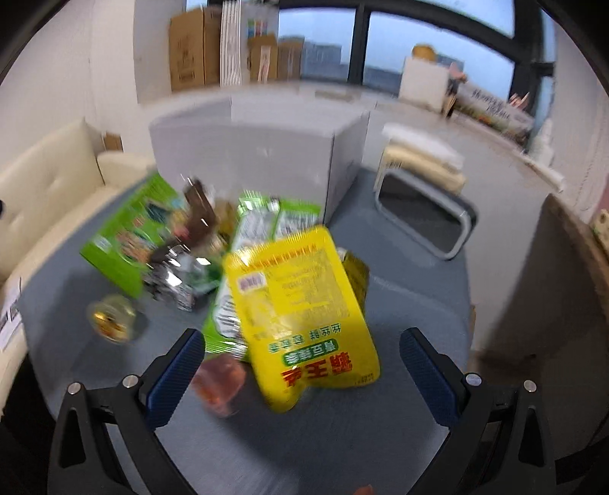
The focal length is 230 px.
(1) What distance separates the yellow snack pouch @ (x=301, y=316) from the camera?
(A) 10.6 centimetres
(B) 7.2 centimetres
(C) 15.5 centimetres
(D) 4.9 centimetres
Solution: (C) 15.5 centimetres
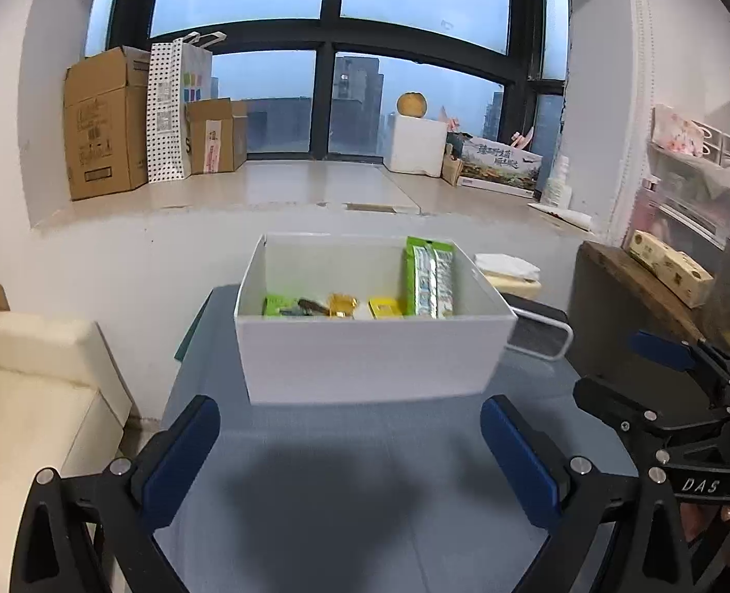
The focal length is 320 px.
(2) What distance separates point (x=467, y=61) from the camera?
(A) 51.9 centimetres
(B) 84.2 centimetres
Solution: (B) 84.2 centimetres
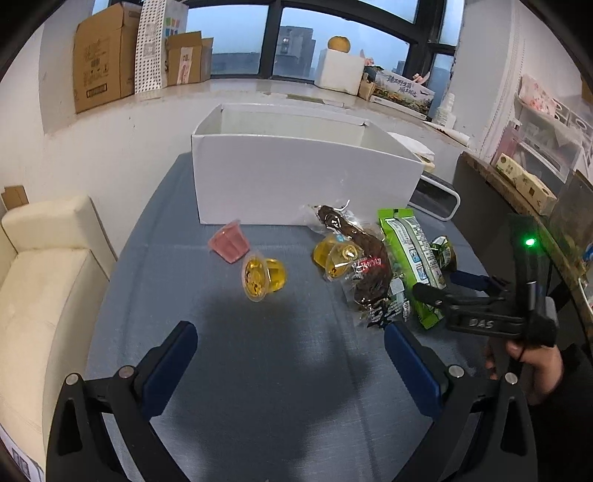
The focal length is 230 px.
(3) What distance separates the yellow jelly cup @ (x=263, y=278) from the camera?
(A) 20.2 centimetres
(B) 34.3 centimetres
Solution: (A) 20.2 centimetres
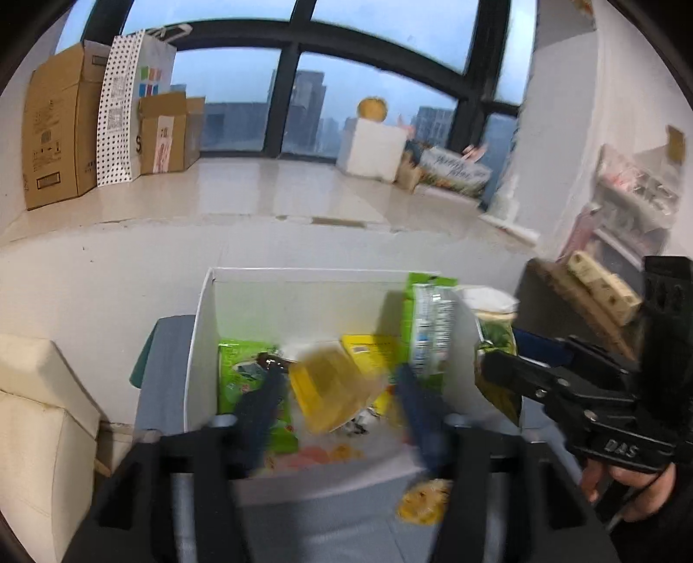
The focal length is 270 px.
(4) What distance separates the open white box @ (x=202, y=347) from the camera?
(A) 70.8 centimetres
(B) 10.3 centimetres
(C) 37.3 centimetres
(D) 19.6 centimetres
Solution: (D) 19.6 centimetres
